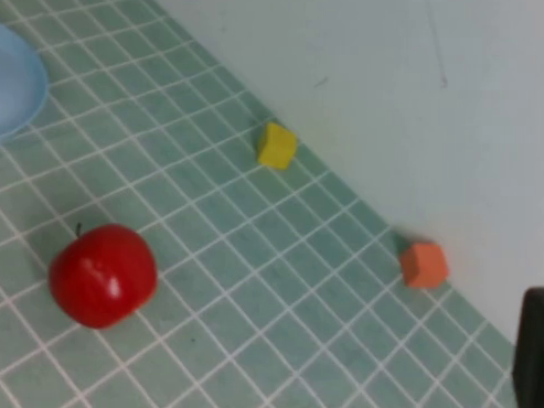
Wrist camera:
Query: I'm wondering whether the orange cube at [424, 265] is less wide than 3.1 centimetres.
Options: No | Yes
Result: No
